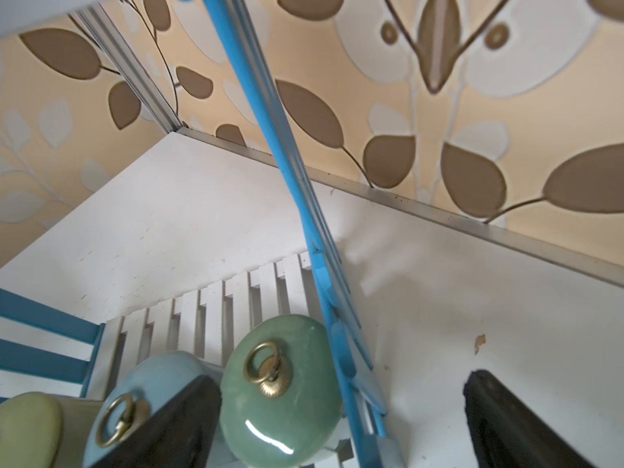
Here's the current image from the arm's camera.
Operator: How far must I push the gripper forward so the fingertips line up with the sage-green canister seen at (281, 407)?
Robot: ~0.034 m
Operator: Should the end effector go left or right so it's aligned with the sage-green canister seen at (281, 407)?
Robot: left
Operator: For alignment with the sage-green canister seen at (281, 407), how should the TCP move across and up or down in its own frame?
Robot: 0.033 m left / 0.060 m down
